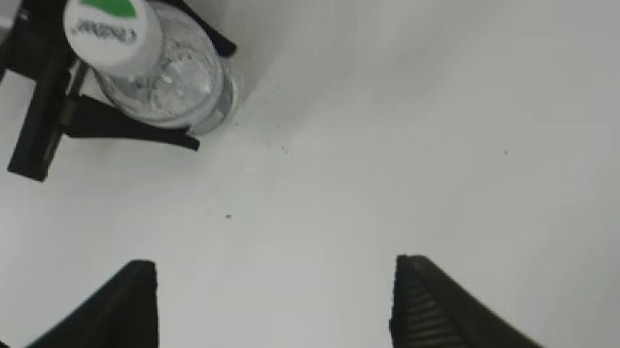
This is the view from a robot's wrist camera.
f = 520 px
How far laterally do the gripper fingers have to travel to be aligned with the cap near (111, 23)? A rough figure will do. Left: 6 cm.
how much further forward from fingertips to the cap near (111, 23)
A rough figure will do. 10 cm.
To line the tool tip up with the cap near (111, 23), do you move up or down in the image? Up.
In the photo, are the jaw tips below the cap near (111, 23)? Yes.
